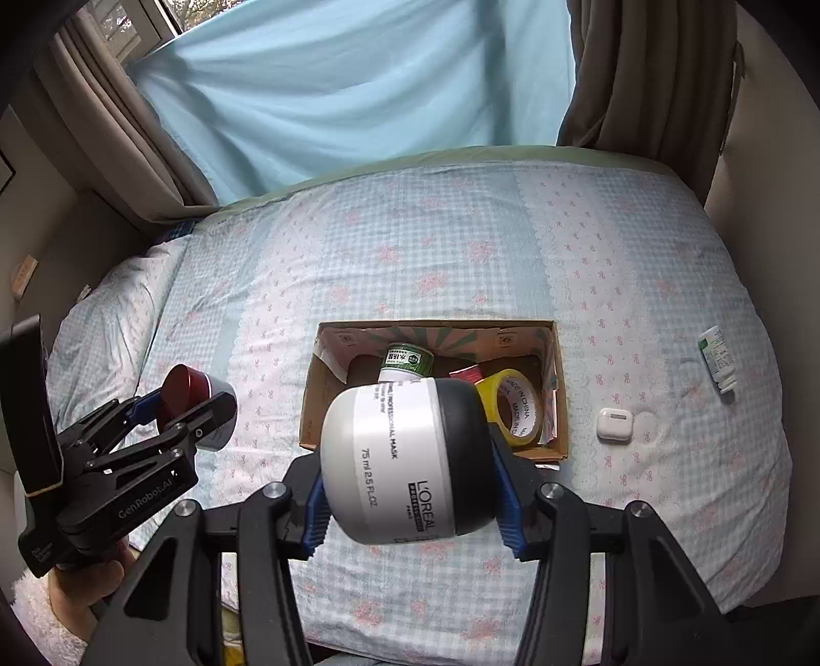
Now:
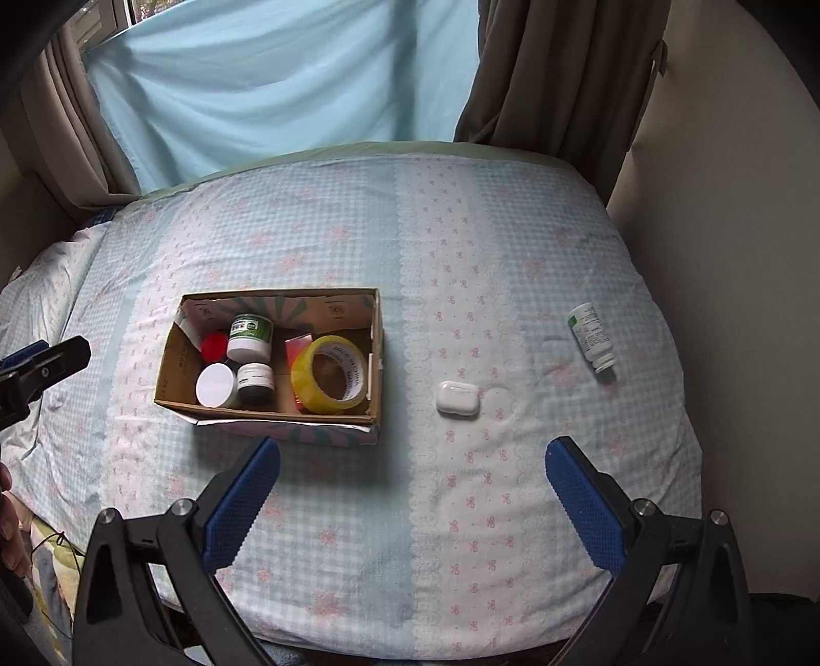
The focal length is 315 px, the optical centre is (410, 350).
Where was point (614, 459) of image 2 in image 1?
[730, 475]
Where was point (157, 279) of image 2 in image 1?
[265, 297]
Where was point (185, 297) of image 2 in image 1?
[322, 325]
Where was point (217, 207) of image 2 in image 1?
[323, 218]
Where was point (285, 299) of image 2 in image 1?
[452, 330]
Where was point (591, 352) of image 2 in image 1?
[719, 374]
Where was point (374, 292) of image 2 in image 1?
[551, 325]
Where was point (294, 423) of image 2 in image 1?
hidden
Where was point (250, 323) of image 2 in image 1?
[412, 355]
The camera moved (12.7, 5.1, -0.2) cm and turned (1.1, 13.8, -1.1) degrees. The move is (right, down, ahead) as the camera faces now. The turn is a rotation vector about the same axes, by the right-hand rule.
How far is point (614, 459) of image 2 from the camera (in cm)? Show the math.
In image 1: (730, 475)
Lens distortion: too large to triangulate
Depth by eye ≈ 37.6 cm
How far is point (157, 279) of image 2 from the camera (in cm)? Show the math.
In image 1: (265, 297)
Lens distortion: too large to triangulate
Depth by eye ≈ 52.3 cm
